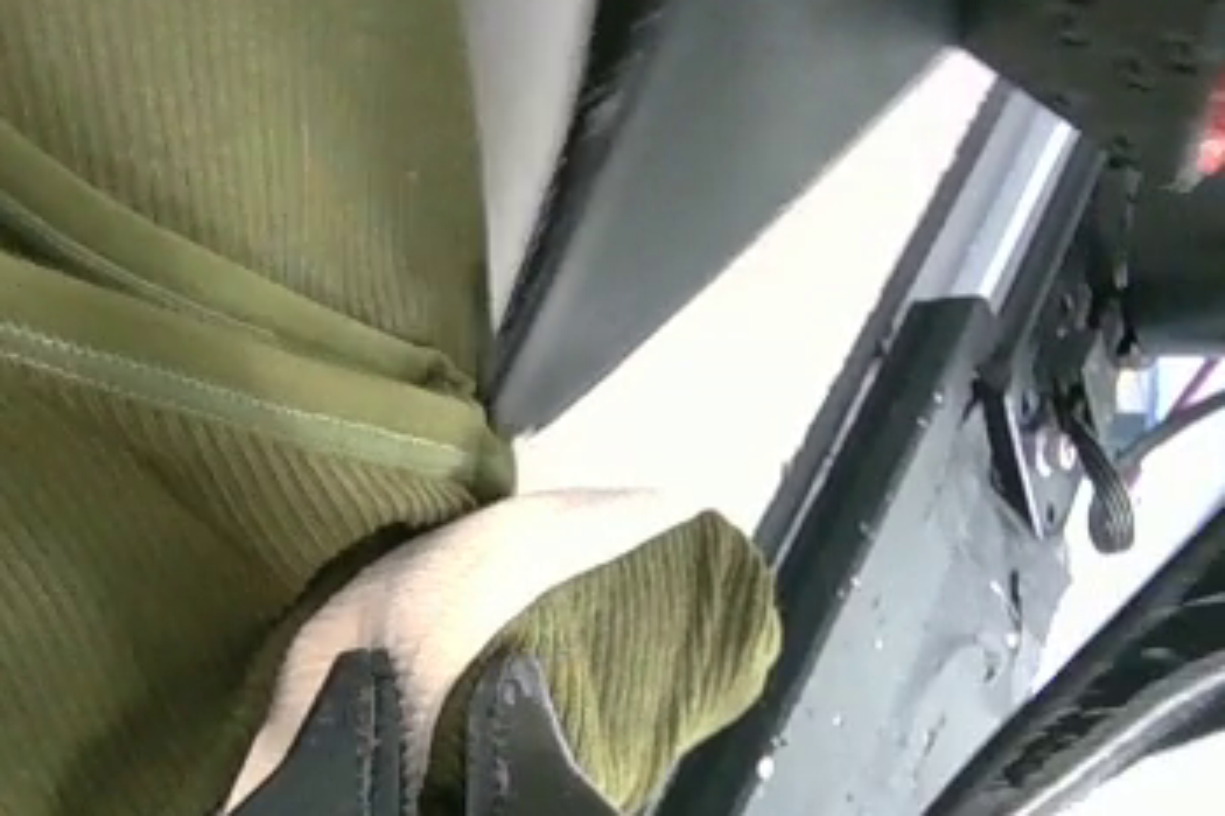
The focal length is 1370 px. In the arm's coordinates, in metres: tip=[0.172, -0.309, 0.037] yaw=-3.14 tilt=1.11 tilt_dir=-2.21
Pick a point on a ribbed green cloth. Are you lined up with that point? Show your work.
Ribbed green cloth: pixel (57, 176)
Spot straight below the gripper: (304, 663)
Error right in the picture ≈ -0.040 m
Error up in the picture ≈ 0.051 m
Picture right, in the arm's axes = (cos(yaw), sin(yaw)) = (cos(-3.14), sin(-3.14)) = (-1.000, -0.002)
Picture up, in the arm's axes = (-sin(yaw), cos(yaw)) = (0.002, -1.000)
Move = error right · picture right + error up · picture up = -0.040 · (-1.000, -0.002) + 0.051 · (0.002, -1.000) = (0.040, -0.051) m
Goal = tip + move = (0.172, -0.309) + (0.040, -0.051) = (0.212, -0.360) m
Length of the move = √(0.040² + (-0.051)²) = 0.065 m
Lined up (within 0.02 m)? 0.065 ≥ 0.02, so no
